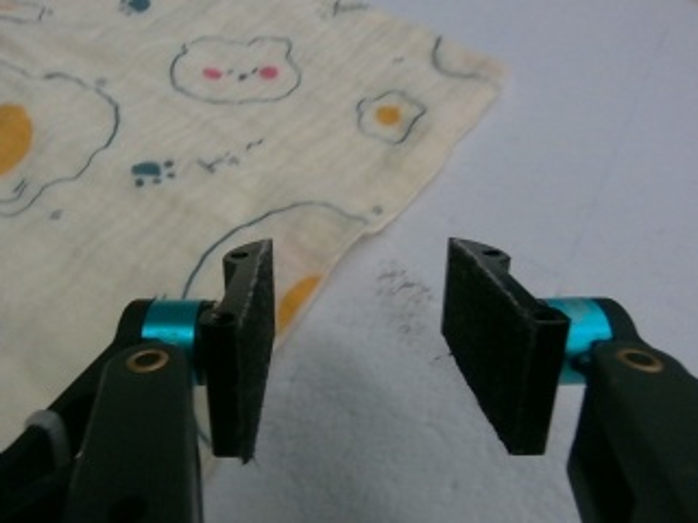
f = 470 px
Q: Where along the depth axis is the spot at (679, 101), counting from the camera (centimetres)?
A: 23.6 centimetres
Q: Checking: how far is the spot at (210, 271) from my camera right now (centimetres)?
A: 14.5 centimetres
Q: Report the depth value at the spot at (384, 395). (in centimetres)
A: 13.1 centimetres
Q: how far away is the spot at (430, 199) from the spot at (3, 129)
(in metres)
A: 0.161 metres
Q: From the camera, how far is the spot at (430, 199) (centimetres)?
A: 17.6 centimetres
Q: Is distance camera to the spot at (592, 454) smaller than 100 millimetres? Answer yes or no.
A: yes
